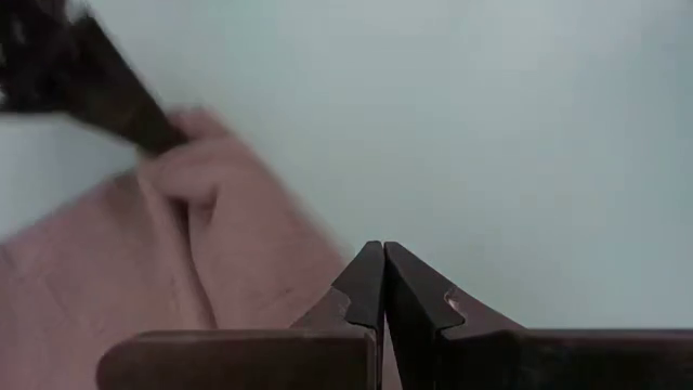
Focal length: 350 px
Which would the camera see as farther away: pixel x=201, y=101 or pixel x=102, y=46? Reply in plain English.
Pixel x=201, y=101 is further away.
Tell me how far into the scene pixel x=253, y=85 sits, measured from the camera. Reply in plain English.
Close to 261 mm.
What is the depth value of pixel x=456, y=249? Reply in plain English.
Depth: 202 mm.
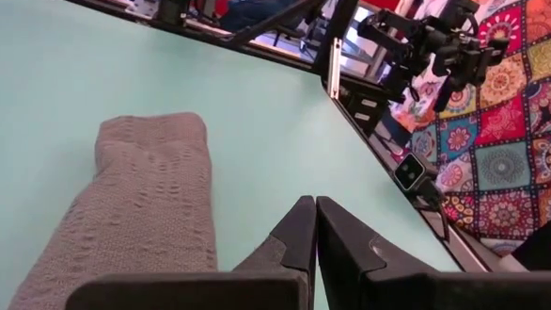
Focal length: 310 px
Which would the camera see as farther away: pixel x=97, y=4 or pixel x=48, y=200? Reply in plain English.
Pixel x=97, y=4 is further away.
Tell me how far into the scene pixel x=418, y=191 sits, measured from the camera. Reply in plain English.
Close to 421 mm.
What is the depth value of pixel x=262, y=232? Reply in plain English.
Depth: 285 mm.
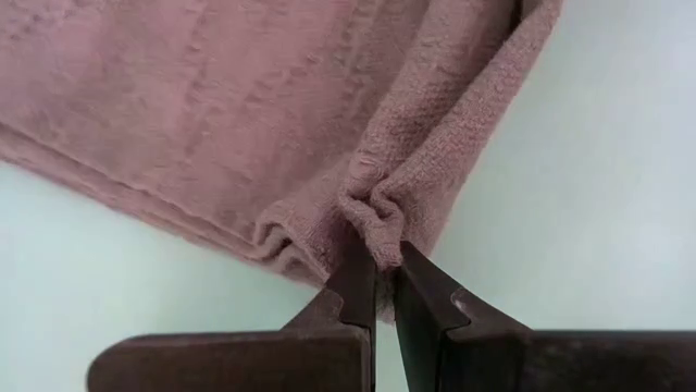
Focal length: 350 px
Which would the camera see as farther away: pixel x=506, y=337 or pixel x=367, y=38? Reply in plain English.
Pixel x=367, y=38 is further away.
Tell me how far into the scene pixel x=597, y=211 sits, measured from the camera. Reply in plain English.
Close to 165 mm.
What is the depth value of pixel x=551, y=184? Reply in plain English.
Depth: 163 mm.
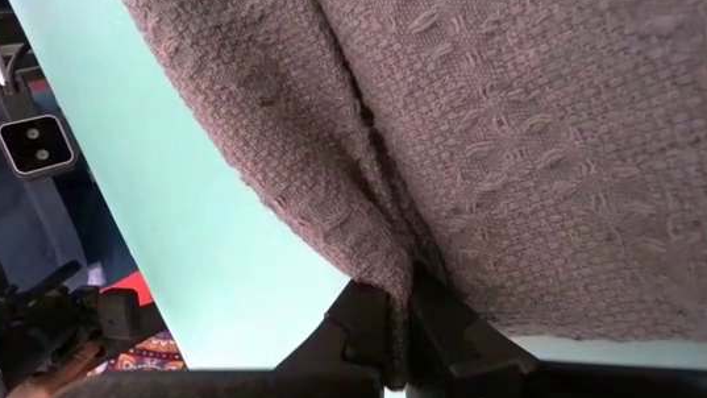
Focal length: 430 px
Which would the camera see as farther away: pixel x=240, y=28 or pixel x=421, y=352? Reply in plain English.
Pixel x=240, y=28 is further away.
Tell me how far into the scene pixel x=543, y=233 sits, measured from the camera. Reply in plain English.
Close to 91 mm.
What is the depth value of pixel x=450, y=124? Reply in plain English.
Depth: 94 mm.
